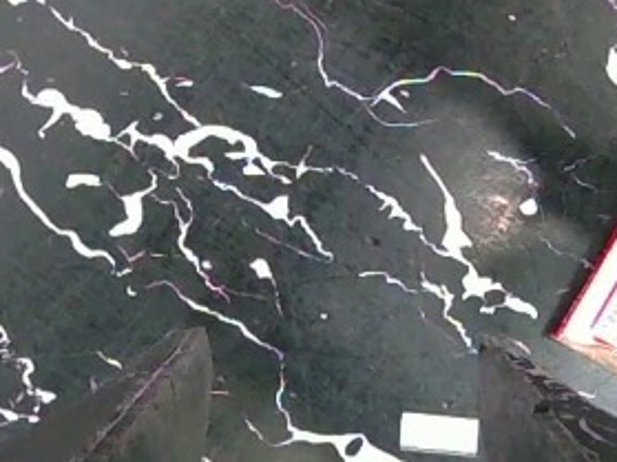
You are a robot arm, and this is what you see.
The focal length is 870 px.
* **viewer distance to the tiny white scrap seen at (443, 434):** 27.8 cm
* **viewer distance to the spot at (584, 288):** 26.9 cm
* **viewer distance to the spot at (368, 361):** 28.3 cm
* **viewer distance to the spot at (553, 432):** 9.7 cm
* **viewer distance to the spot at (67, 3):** 30.2 cm
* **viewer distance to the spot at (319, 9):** 29.4 cm
